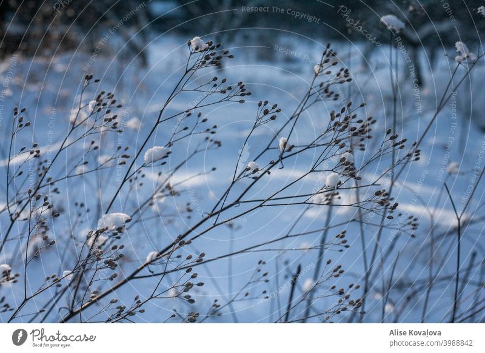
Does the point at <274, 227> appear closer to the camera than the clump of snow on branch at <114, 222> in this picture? no
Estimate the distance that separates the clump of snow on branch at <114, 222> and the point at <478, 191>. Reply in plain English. 17.2 inches or so.
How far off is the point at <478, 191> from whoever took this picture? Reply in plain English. The depth is 27.7 inches.
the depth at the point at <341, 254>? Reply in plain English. About 25.8 inches from the camera.
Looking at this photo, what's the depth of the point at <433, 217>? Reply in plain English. I'd estimate 28.6 inches.
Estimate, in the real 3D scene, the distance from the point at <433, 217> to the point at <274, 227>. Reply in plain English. That's roughly 8.1 inches.
